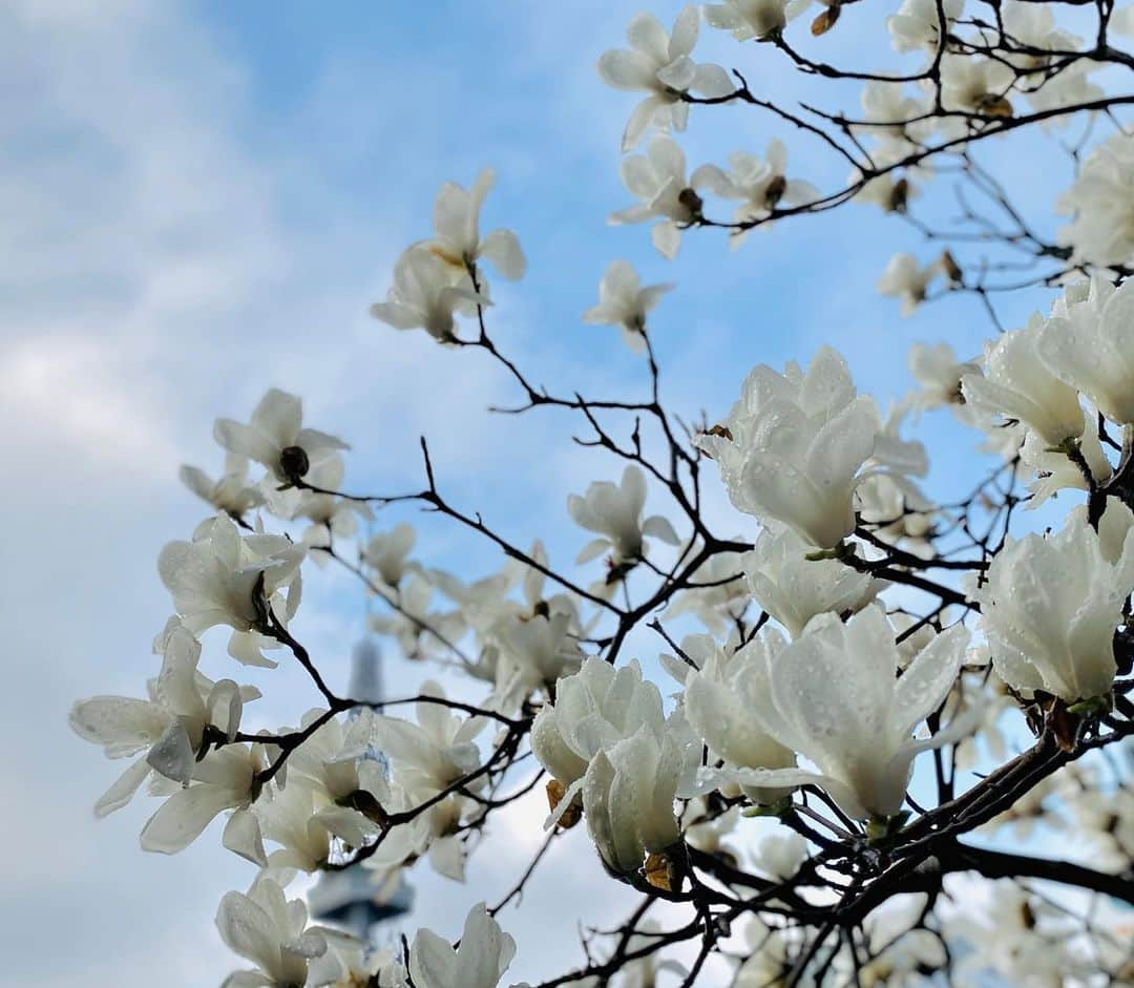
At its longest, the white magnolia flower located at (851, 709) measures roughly 130 mm.
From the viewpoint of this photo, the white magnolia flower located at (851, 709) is 733 mm away.
